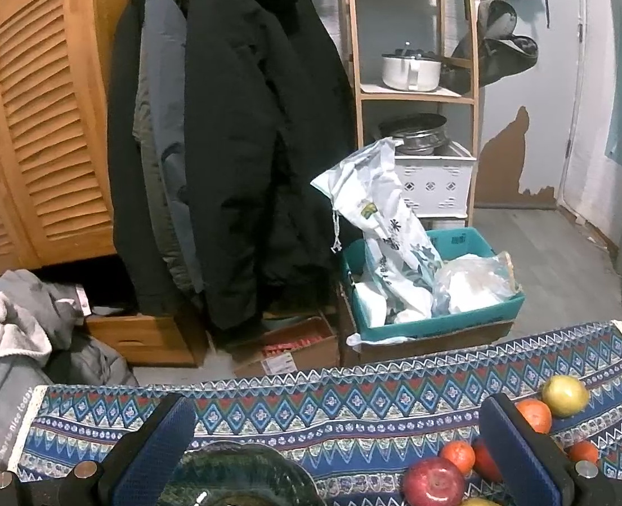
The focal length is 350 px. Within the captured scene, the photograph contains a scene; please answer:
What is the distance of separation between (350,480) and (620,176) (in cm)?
182.1

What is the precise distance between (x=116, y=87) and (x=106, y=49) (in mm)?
99

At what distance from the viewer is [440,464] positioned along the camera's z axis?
30.8cm

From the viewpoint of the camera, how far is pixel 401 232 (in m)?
0.714

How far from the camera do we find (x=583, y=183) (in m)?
1.425

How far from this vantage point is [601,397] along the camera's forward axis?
14.78 inches

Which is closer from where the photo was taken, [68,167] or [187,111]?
[187,111]

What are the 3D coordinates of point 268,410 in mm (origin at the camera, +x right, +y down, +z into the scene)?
(-63, 220, 449)

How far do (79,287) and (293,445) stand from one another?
0.870 meters

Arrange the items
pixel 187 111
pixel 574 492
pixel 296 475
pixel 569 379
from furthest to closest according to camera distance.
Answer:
pixel 187 111
pixel 569 379
pixel 296 475
pixel 574 492

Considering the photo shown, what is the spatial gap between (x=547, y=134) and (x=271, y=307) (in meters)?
1.632

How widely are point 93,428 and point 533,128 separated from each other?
6.633 feet

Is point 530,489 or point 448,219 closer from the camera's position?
point 530,489

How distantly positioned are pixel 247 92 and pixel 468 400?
0.594 metres

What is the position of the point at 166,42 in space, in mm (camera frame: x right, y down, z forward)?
(-258, -377, 490)

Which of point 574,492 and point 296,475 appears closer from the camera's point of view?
point 574,492

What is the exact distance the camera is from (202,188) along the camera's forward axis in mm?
545

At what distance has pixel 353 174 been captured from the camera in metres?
0.598

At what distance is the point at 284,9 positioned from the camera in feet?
2.027

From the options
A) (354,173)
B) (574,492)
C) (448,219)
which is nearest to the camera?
(574,492)

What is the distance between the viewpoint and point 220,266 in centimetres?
60.8

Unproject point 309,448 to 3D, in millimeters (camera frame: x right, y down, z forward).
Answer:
(-5, 247, 391)

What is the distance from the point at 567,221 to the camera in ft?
5.025
